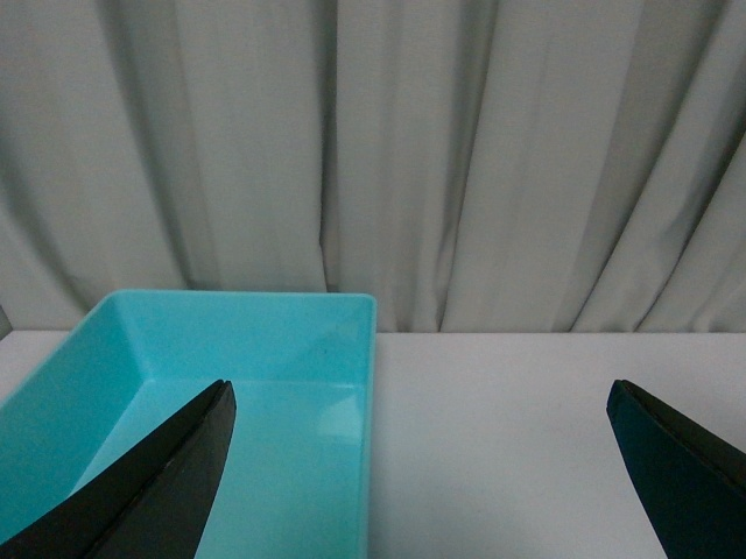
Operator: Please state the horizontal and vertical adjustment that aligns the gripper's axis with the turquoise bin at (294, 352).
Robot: left: 83 millimeters, down: 206 millimeters
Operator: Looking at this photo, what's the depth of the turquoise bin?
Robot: roughly 442 millimeters
